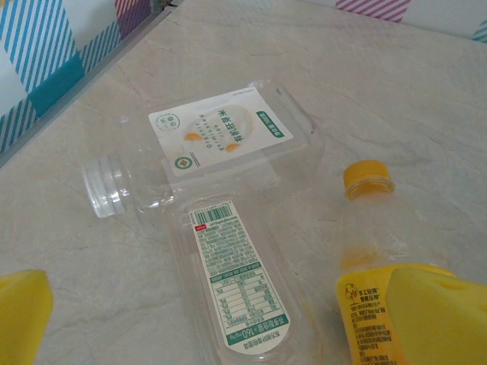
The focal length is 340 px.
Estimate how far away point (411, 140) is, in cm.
30.7
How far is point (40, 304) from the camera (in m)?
0.088
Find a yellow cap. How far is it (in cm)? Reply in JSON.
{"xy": [366, 170], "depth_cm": 22.6}
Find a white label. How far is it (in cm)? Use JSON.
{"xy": [252, 315], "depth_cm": 15.4}
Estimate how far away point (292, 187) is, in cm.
27.0
